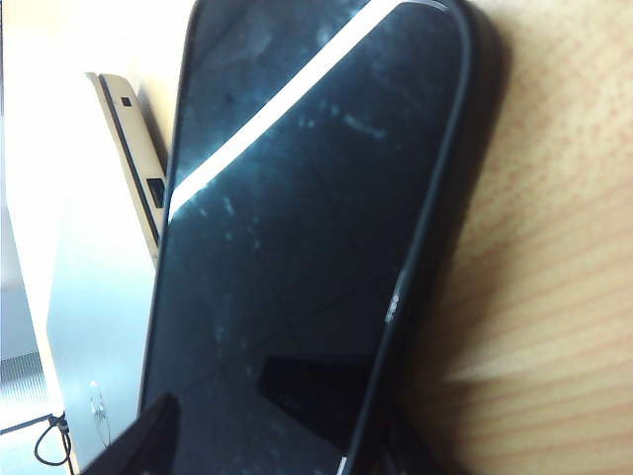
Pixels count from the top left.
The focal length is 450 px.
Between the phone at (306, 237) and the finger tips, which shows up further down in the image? The finger tips are further down in the image.
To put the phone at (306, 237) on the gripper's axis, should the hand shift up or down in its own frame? You'd move up.
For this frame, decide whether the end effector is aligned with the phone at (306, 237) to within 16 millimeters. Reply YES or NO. NO
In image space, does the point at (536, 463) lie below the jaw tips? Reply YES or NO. YES.
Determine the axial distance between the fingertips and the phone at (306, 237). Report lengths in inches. 0.4 inches in the pointing direction.
